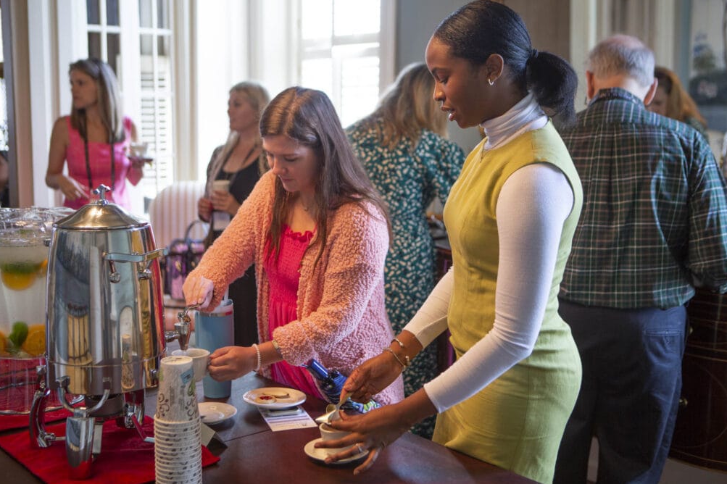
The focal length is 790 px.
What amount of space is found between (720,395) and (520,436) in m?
1.41

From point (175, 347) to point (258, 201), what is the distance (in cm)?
87

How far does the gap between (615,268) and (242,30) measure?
3993 mm

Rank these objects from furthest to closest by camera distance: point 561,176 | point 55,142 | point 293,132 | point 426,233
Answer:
1. point 55,142
2. point 426,233
3. point 293,132
4. point 561,176

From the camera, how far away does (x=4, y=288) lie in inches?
62.5

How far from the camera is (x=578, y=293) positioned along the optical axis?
2390mm

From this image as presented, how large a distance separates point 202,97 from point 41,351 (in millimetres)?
4167

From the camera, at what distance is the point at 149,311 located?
1.33 m

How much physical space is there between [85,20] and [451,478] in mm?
4661

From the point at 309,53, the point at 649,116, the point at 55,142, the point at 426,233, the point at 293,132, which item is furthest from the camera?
the point at 309,53

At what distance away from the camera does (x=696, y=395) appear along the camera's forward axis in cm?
259

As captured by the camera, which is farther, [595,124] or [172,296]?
[172,296]

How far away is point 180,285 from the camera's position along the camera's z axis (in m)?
4.77

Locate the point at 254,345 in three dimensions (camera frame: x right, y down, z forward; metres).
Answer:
(-0.22, 0.21, 1.59)

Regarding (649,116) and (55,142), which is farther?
(55,142)

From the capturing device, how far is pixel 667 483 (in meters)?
3.06

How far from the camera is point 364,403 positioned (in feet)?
4.84

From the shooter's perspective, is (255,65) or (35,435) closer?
(35,435)

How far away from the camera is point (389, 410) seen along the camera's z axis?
1.26 m

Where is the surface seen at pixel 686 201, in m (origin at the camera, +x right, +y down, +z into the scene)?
(0.94, -0.12, 2.28)

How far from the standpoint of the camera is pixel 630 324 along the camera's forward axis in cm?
234

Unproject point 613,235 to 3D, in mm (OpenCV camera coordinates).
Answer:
(742, -18, 2330)

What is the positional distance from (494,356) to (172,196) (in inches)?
159
